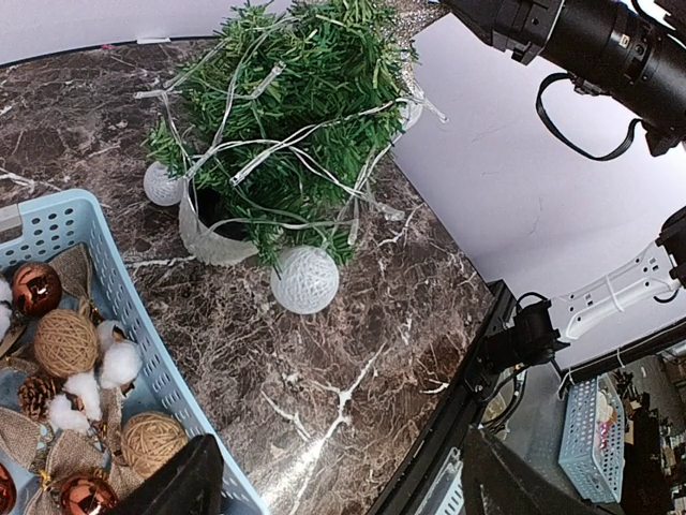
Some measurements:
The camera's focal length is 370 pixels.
Need the left-right offset of the pine cone seen at (39, 388) wrt the fingertips. Tell me briefly. Roughly 0.222 meters to the left.
tcp to the pine cone seen at (39, 388) along the approach axis, how far
Tell me briefly. 0.080 meters in the pointing direction.
